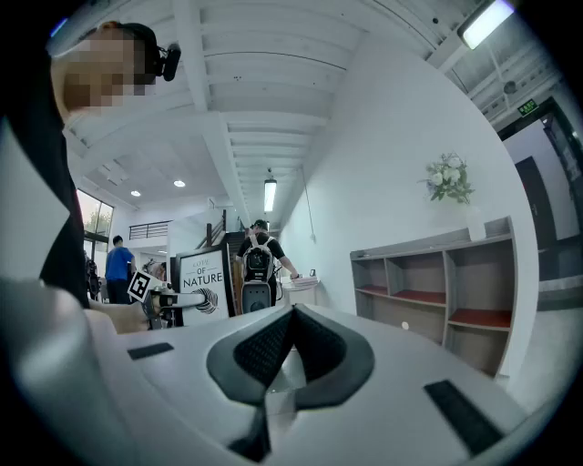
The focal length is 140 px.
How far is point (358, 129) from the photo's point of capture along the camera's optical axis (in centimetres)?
86.3

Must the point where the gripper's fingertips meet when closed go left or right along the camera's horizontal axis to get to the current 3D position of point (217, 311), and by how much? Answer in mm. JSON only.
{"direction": "left", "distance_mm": 164}

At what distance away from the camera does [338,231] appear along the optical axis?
4.392 ft

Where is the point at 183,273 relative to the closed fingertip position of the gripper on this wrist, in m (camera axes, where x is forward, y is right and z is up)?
(0.185, -0.276, -0.044)

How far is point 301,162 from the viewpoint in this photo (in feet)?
7.098

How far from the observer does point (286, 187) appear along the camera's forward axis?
2.835 m

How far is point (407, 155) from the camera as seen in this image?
54.6cm

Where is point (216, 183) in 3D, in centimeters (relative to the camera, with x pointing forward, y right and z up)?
(251.6, -158.9, 108.3)

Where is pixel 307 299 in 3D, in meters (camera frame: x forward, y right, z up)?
(1.474, 0.160, -0.731)

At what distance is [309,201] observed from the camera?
2.061 m

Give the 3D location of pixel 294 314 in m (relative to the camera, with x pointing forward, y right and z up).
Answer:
(0.100, 0.001, -0.063)

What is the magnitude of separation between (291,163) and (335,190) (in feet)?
4.031

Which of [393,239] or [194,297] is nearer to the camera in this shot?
[194,297]

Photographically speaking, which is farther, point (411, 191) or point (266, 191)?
point (266, 191)

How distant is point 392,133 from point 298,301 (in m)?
1.682

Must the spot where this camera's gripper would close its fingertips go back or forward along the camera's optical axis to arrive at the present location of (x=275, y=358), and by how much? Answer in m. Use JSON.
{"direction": "back", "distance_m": 0.031}

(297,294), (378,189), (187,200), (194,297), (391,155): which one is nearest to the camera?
(194,297)

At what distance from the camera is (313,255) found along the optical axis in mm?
2033

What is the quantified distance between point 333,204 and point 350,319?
4.662 ft

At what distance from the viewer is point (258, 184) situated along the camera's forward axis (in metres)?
2.621

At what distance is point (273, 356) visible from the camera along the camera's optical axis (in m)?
0.075

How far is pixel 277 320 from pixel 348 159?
4.283ft

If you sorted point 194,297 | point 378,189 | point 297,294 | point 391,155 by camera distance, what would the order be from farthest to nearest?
1. point 297,294
2. point 378,189
3. point 391,155
4. point 194,297

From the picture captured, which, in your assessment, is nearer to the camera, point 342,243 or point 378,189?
point 378,189

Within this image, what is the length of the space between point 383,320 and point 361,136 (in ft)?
4.480

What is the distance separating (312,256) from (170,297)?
194.8 cm

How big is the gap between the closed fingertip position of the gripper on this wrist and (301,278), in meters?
1.419
